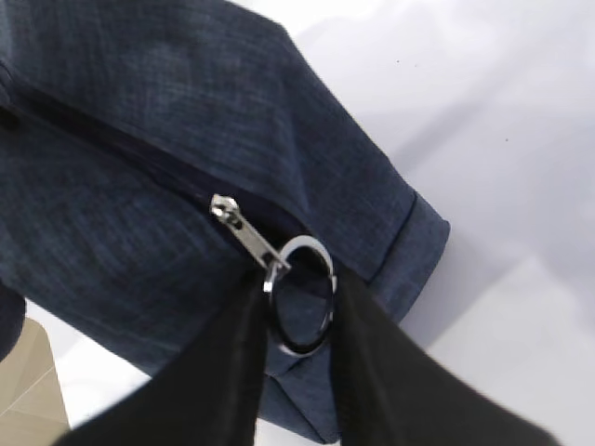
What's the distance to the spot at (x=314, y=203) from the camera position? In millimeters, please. 135mm or so.
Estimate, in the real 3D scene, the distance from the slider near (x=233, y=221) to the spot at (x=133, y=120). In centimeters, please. Approximately 3.4cm.
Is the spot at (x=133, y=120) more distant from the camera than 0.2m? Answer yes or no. No.
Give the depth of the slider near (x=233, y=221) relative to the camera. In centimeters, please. Close to 11.3cm.
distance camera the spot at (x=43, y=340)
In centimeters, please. 35.3cm or so.
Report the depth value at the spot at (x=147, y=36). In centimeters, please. About 11.2cm.
